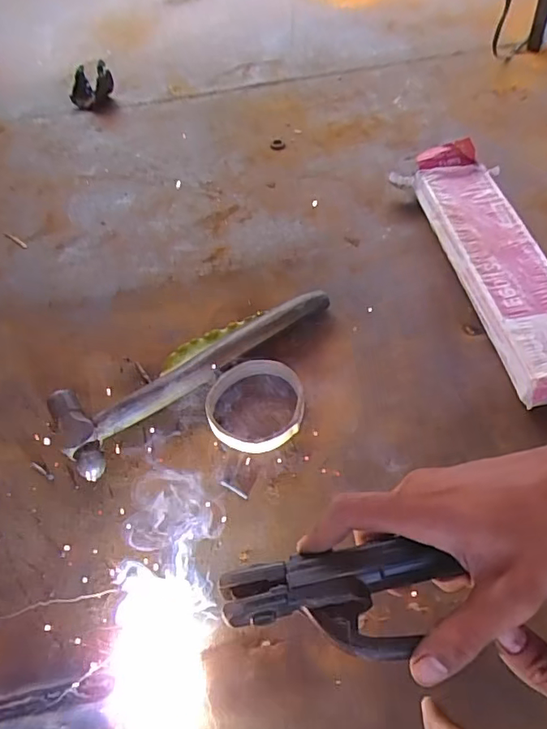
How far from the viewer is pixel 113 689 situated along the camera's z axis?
34.5cm

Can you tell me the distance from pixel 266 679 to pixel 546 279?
16.67 inches

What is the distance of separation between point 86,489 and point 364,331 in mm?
298

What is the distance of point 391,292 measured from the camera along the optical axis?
0.544 metres

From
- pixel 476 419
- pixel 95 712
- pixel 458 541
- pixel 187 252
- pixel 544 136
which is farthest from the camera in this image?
pixel 544 136

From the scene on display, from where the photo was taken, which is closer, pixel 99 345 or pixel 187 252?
pixel 99 345

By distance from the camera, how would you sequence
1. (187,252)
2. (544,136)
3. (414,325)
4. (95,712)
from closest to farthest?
(95,712) < (414,325) < (187,252) < (544,136)

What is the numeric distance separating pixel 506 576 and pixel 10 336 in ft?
1.625

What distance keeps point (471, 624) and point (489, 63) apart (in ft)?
2.848

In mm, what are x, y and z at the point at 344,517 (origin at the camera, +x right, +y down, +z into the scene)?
(39, 84, 284)

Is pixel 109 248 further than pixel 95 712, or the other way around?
pixel 109 248

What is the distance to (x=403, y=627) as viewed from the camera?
361 millimetres

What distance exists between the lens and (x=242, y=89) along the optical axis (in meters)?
0.808

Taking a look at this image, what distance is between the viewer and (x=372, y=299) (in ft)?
1.776

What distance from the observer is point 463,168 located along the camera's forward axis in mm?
601

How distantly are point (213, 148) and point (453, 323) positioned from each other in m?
0.423

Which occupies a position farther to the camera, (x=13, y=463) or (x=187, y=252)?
(x=187, y=252)

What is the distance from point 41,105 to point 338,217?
1.756 feet

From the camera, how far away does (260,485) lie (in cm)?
43.1

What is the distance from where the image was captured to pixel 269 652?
353mm

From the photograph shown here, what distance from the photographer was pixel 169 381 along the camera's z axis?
0.473 meters

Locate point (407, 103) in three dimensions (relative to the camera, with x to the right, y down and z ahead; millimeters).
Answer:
(196, -384, 759)

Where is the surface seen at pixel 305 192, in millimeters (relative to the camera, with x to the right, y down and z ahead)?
(41, -219, 659)
